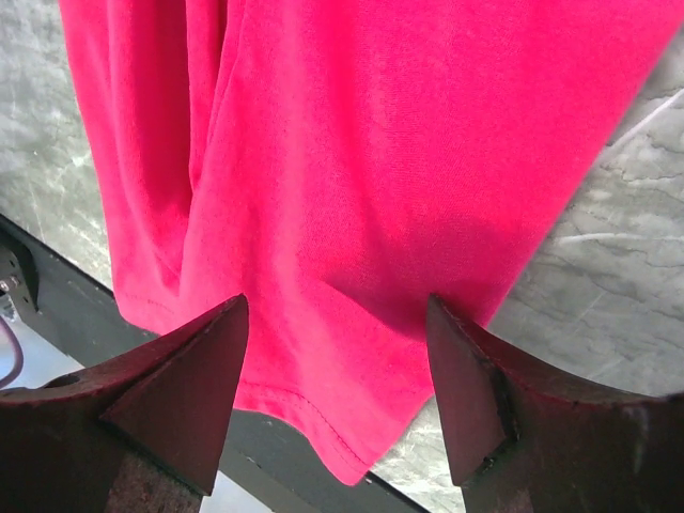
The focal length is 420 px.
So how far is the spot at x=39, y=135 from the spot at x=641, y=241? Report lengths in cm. 28.3 cm
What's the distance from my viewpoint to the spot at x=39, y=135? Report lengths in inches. 9.0 in
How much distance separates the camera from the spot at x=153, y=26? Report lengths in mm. 136 mm
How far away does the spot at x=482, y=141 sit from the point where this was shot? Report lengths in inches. 4.2 in
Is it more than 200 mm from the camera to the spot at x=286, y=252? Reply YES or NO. NO
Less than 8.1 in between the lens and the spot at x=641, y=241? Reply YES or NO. YES
